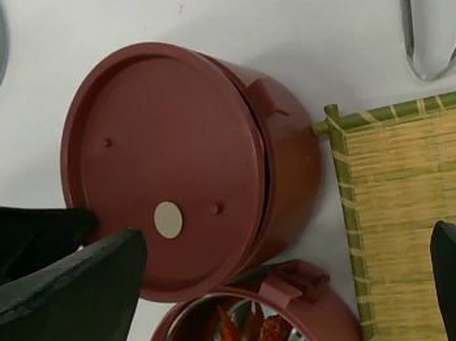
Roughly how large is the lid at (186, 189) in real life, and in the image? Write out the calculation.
Physical size ≈ 14.2 cm
Edge pixels: (92, 72), (244, 261)
Size in pixels = √((244 − 92)² + (261 − 72)²) = 243 px
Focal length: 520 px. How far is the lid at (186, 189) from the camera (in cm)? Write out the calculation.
Depth = focal length × physical size / size in pixels = 520 × 14.2 / 243 = 30.4 cm
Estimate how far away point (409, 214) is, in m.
0.335
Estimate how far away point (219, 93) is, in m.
0.286
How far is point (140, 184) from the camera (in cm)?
31.3
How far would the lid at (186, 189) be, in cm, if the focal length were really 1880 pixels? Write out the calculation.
Depth = focal length × physical size / size in pixels = 1880 × 14.2 / 243 = 109.9 cm
